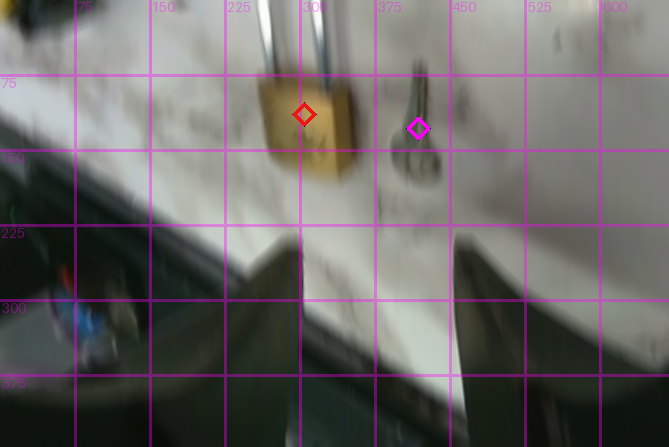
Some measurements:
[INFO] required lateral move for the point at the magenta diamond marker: right
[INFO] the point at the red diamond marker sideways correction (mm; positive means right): -22
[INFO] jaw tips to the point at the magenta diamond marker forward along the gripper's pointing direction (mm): 34
